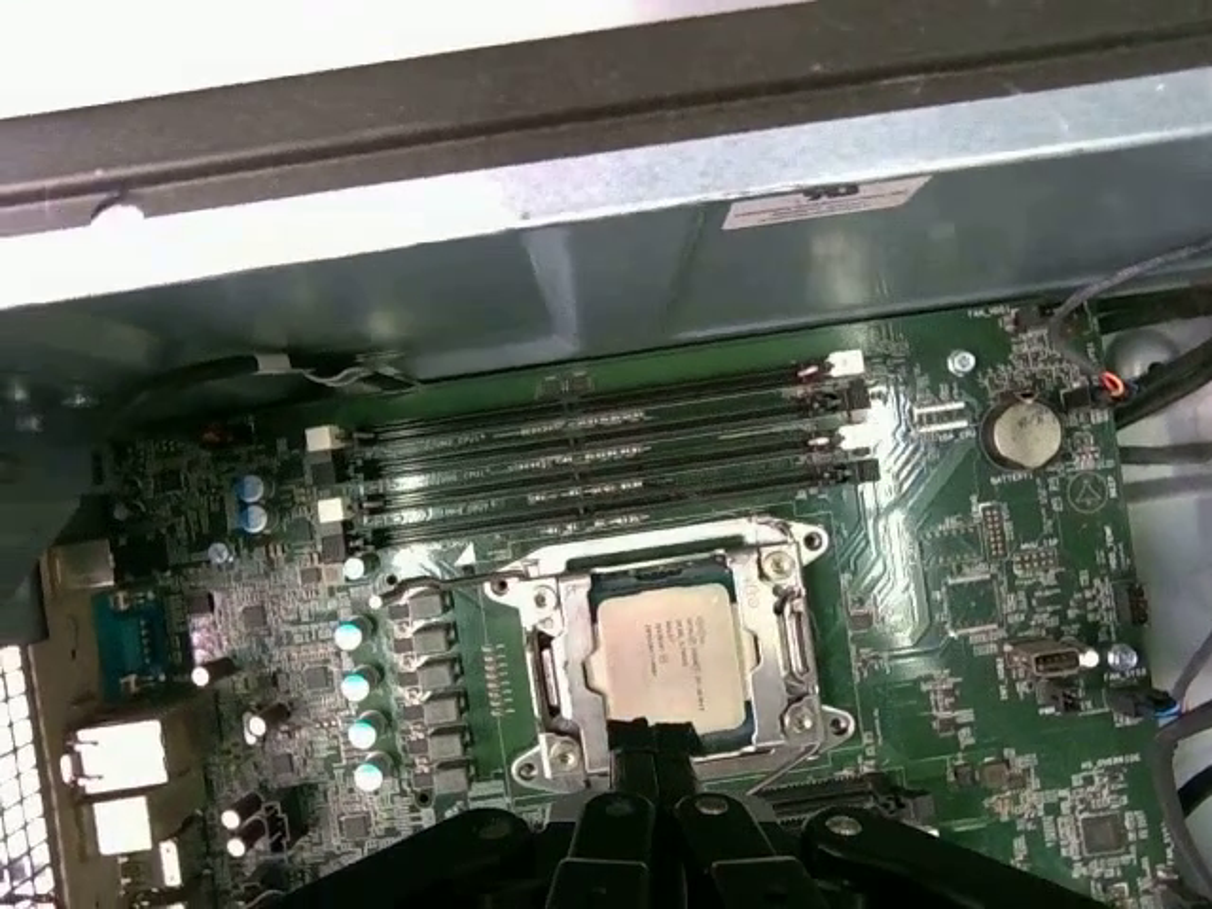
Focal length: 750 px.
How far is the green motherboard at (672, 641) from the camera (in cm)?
21.9
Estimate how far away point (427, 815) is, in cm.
22.4
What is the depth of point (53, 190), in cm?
7.5
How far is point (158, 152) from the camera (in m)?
0.074
